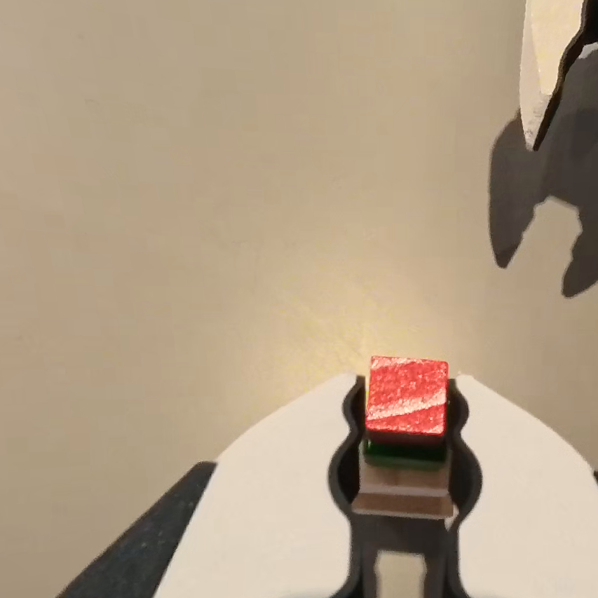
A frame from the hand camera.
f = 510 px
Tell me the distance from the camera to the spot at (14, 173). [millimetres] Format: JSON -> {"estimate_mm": 347}
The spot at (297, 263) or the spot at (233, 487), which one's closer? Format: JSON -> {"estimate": "spot at (233, 487)"}
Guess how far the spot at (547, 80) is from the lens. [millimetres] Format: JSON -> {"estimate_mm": 217}
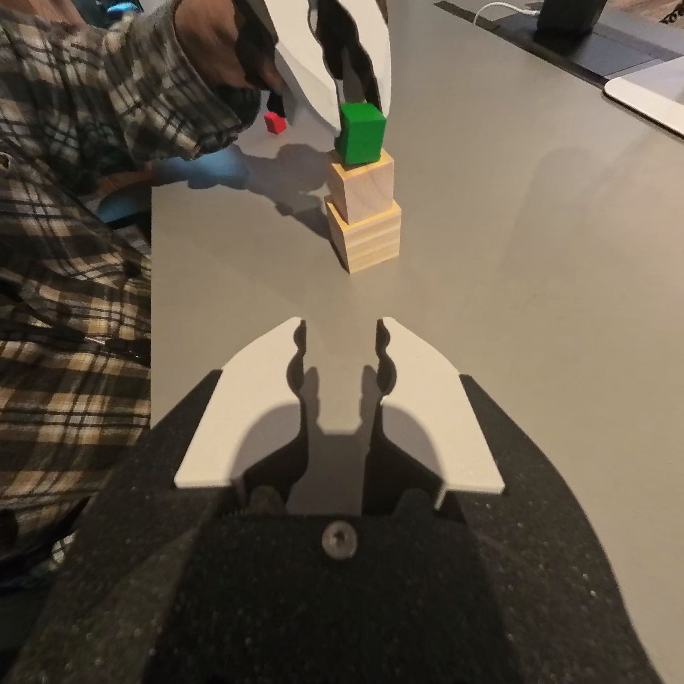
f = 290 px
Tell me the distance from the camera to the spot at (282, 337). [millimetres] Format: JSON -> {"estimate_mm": 110}
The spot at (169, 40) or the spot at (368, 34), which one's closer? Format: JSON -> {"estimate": "spot at (368, 34)"}
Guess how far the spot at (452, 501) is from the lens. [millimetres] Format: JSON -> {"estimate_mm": 61}
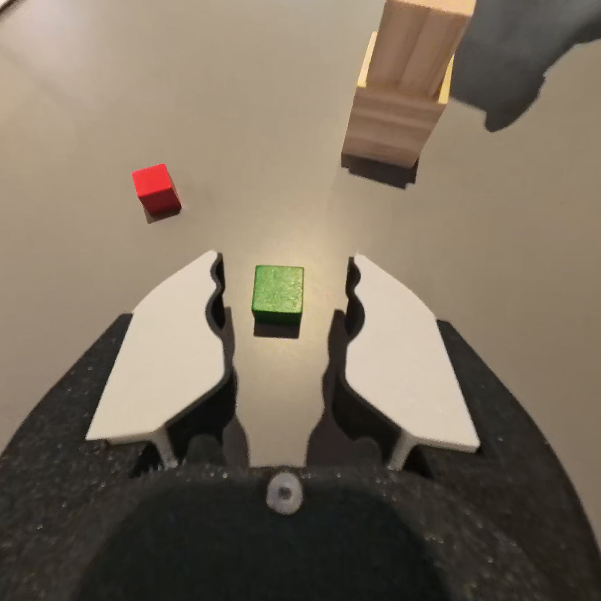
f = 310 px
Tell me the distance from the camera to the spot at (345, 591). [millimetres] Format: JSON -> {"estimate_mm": 43}
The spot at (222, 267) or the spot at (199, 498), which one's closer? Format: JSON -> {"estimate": "spot at (199, 498)"}
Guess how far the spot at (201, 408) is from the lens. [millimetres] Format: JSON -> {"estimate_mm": 67}
